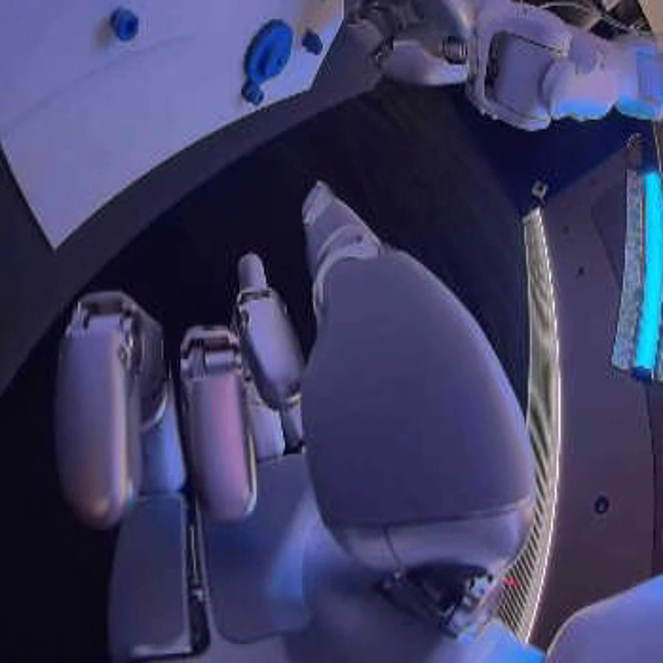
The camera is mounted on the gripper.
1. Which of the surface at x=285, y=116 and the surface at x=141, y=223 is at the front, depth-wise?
the surface at x=141, y=223
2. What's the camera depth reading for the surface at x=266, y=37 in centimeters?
~17.1 cm
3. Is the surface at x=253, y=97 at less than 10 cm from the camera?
no
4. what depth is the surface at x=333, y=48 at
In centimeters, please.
~30.1 cm
